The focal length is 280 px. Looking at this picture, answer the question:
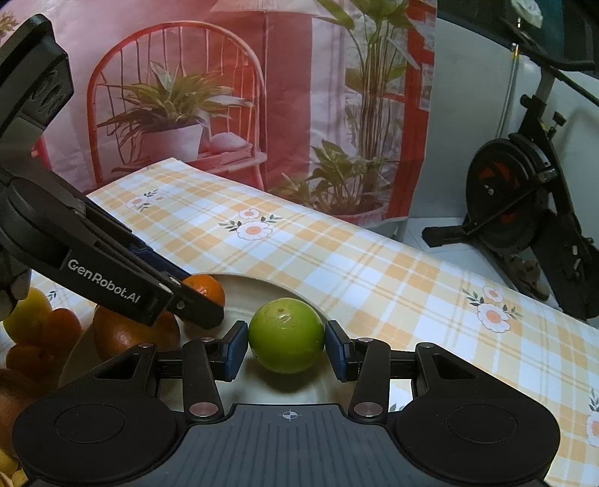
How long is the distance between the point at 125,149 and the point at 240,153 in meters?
0.278

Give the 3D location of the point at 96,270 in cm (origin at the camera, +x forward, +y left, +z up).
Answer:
(8.5, 7.0, -0.3)

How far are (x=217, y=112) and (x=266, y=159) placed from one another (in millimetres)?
174

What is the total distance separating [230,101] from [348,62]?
306mm

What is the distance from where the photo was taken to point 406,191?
83.5 cm

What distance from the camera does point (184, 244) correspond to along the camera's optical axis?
0.294 m

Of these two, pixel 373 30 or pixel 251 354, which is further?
pixel 373 30

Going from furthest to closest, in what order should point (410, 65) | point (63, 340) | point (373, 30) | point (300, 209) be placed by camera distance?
point (410, 65) > point (373, 30) > point (300, 209) > point (63, 340)

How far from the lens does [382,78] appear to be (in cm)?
58.2

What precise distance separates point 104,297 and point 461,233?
135.6cm

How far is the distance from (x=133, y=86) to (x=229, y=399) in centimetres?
61.2

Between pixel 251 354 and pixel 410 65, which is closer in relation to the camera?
pixel 251 354

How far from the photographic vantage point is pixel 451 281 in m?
0.246

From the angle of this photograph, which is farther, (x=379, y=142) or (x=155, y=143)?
(x=379, y=142)

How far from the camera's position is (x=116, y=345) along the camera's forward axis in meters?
0.135

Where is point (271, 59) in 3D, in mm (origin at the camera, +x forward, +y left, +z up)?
(498, 35, 447)

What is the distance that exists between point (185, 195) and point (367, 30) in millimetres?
595

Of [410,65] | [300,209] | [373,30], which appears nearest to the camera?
[300,209]

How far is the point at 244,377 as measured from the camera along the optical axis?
0.170 m

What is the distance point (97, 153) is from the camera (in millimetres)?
500

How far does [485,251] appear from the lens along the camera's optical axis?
1.051m

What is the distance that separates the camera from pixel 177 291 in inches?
5.46

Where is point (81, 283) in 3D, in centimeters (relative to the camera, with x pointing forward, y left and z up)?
(8.3, 7.6, -0.8)
